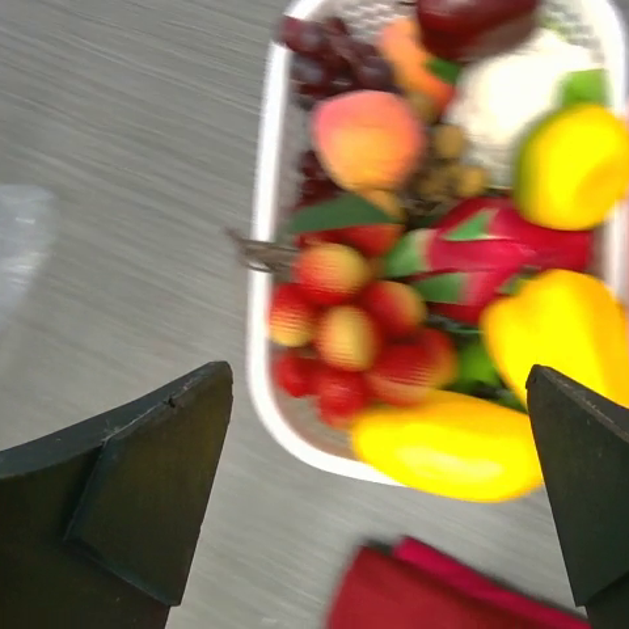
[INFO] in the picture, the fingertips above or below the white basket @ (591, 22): below
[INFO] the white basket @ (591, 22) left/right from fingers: 0.14 m right
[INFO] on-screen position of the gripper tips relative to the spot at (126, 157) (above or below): below
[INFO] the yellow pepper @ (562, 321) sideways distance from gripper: 0.10 m right
